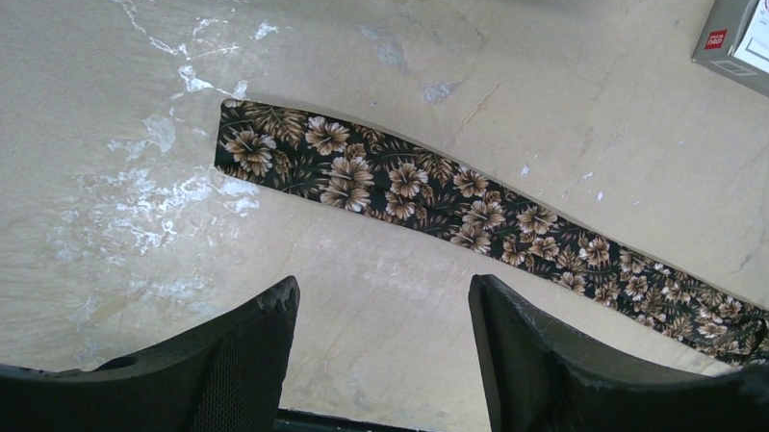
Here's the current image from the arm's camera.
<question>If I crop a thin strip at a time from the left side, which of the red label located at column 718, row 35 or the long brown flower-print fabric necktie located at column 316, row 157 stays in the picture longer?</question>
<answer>the red label</answer>
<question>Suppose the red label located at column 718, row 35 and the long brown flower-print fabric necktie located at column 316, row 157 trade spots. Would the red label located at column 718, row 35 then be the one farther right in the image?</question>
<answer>no</answer>
